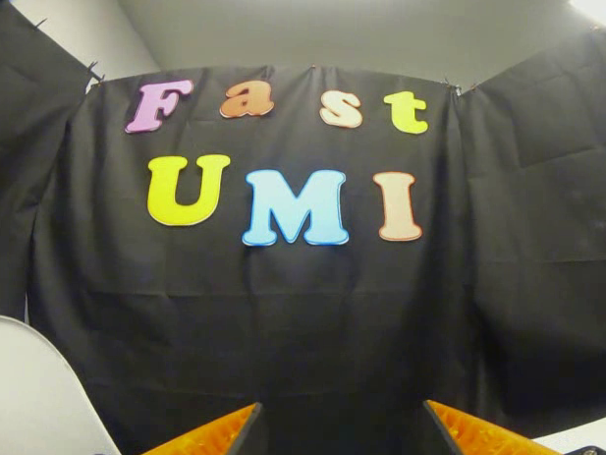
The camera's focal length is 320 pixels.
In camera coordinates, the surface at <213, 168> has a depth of 48.0 in.
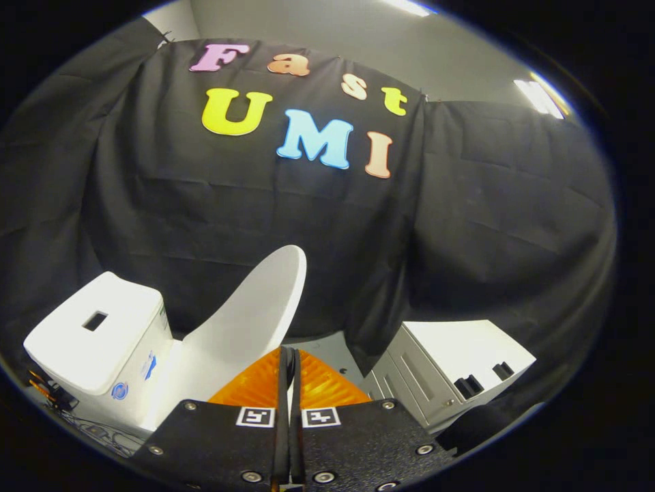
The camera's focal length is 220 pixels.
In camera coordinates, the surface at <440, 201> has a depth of 42.5 in.
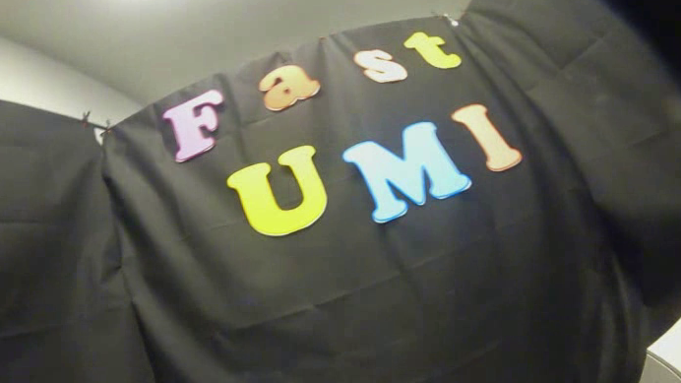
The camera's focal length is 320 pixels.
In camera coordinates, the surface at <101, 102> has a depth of 75.7 in.
